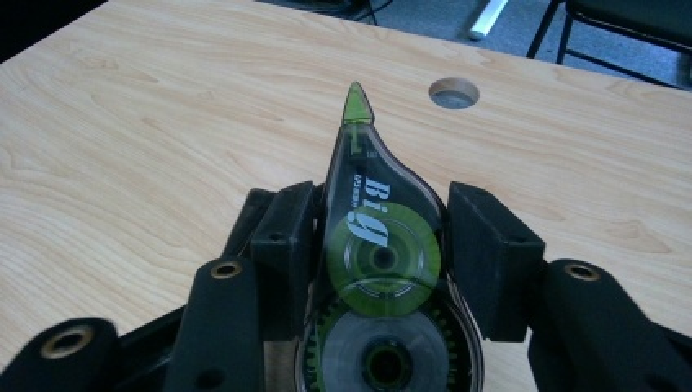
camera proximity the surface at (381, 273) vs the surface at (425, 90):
the surface at (381, 273)
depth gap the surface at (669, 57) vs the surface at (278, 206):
1.16 meters
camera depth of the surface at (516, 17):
1.61 meters
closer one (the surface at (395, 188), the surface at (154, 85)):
the surface at (395, 188)
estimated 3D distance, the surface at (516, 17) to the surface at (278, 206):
1.91 meters
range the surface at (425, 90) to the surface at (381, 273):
0.31 meters
